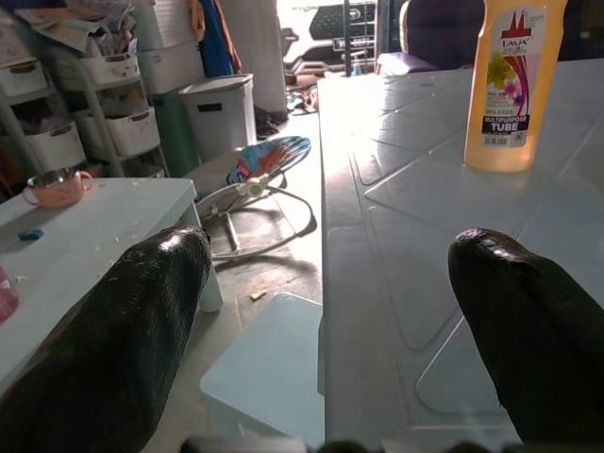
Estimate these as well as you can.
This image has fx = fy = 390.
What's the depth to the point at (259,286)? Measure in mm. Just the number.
1326
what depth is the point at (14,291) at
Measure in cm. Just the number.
63.7
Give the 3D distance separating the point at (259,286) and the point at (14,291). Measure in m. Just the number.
0.768
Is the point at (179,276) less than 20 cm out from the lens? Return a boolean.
True
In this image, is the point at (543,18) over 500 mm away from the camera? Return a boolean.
False
